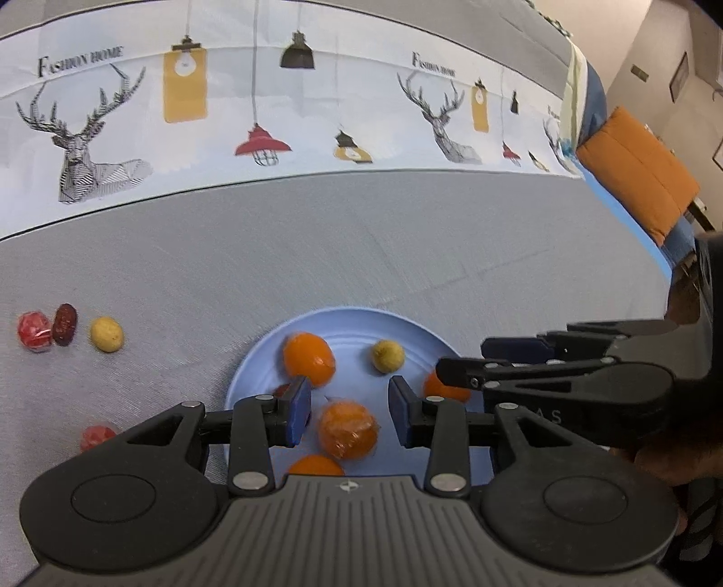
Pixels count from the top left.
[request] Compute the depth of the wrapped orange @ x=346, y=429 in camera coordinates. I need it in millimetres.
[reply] 195 mm
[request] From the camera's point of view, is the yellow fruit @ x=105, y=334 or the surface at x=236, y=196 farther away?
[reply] the surface at x=236, y=196
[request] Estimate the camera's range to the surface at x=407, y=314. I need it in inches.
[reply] 12.5 in
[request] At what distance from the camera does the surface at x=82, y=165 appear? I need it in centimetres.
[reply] 29.0 cm
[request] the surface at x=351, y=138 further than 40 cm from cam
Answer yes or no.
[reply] yes
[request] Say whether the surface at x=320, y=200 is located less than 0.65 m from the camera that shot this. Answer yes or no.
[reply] yes
